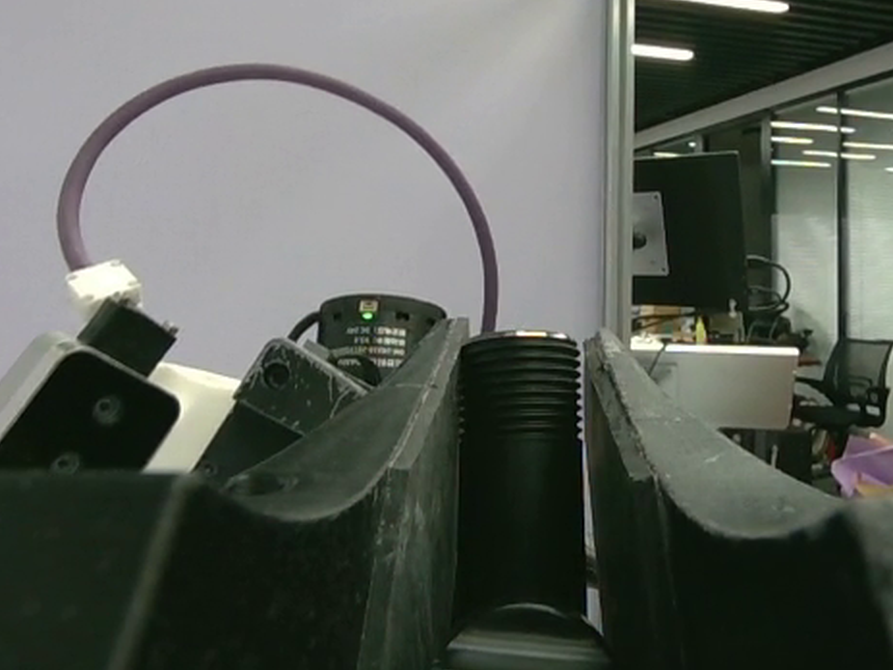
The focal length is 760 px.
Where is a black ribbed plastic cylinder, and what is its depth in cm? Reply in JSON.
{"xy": [523, 448], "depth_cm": 12.5}
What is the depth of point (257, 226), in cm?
77.2
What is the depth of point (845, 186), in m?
5.018
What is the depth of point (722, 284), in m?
0.977
